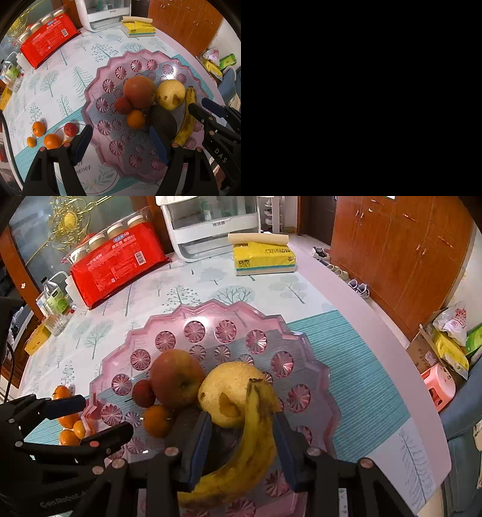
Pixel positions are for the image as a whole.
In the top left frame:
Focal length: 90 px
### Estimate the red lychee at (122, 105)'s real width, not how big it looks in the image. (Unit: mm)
Maybe 29 millimeters.

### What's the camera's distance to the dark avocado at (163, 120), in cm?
Roughly 15.4 centimeters from the viewpoint.

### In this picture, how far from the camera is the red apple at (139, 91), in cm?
Estimated at 16.5 centimeters.

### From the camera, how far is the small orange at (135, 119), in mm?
170 millimeters.

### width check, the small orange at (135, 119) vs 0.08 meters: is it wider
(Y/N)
N.

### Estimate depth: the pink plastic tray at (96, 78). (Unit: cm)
17.1 centimeters or so.

